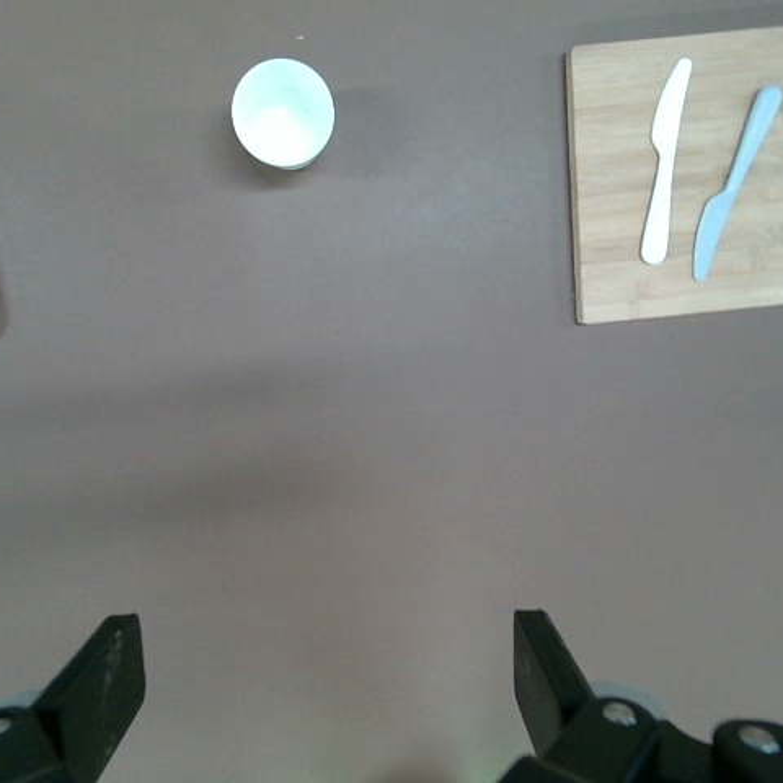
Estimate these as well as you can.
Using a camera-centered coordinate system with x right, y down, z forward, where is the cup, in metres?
[-0.066, -0.218, 0.490]
